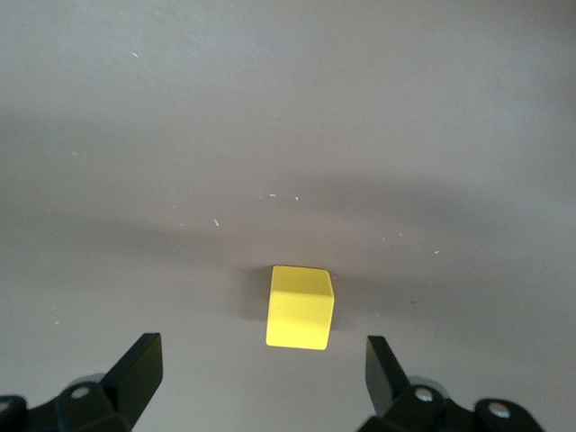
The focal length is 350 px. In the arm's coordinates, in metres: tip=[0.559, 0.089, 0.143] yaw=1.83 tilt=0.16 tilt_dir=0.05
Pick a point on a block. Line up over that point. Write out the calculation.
Block: pixel (301, 307)
Going straight down, the gripper lands at: (281, 241)
Error right in the picture ≈ 0.017 m
Error up in the picture ≈ -0.038 m
Picture right, in the arm's axes = (cos(yaw), sin(yaw)) = (cos(1.83), sin(1.83)) = (-0.256, 0.967)
Picture up, in the arm's axes = (-sin(yaw), cos(yaw)) = (-0.967, -0.256)
Move = error right * picture right + error up * picture up = 0.017 * (-0.256, 0.967) + (-0.038) * (-0.967, -0.256) = (0.032, 0.026) m
New position = tip + move = (0.559, 0.089) + (0.032, 0.026) = (0.591, 0.115) m
Length of the move = sqrt(0.032^2 + 0.026^2) = 0.041 m
Lined up already (within 0.02 m)? 0.041 >= 0.02, so no
